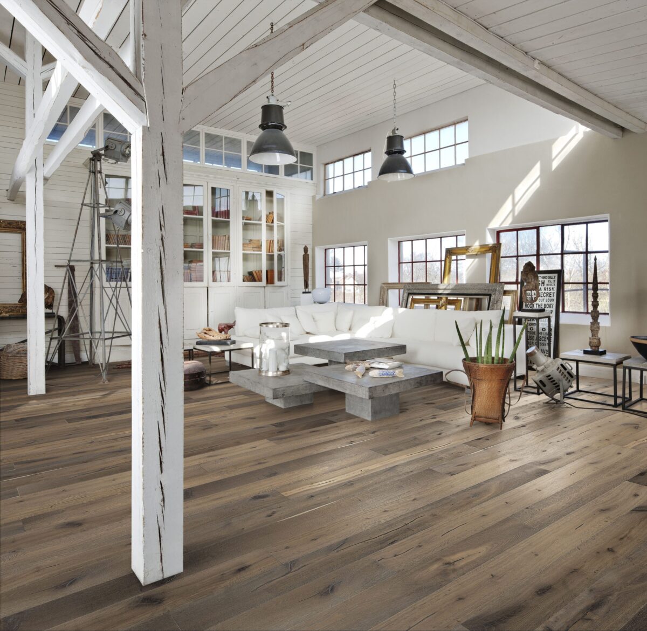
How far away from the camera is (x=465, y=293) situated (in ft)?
19.3

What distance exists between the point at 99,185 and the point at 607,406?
21.5 ft

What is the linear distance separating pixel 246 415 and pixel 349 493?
162 centimetres

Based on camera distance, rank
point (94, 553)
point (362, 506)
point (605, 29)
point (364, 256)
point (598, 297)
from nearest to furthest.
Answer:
point (94, 553)
point (362, 506)
point (605, 29)
point (598, 297)
point (364, 256)

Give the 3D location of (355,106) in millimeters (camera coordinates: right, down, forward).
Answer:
(460, -3044, 6867)

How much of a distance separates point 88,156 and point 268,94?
2611mm

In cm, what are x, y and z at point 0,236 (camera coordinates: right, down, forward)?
(-407, -99, 593)

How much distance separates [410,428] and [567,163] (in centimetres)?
378

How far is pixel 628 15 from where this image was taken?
2.78 m

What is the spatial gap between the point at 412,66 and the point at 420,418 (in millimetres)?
4225

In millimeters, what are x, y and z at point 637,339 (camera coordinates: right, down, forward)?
(2563, 194, 3848)

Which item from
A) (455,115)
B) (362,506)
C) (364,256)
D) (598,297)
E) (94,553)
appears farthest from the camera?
(364,256)

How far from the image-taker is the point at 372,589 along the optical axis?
1618 millimetres

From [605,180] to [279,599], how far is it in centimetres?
527

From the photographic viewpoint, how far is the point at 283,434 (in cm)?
331

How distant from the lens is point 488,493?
2.34 metres

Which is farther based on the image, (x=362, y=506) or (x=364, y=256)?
(x=364, y=256)

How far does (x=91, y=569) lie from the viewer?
1.74m

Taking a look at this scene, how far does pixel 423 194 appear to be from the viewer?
680 cm

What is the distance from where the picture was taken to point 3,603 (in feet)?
5.09

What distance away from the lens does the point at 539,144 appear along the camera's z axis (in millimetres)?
5500

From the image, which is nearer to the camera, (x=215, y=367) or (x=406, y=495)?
(x=406, y=495)

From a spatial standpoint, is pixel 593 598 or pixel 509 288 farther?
pixel 509 288
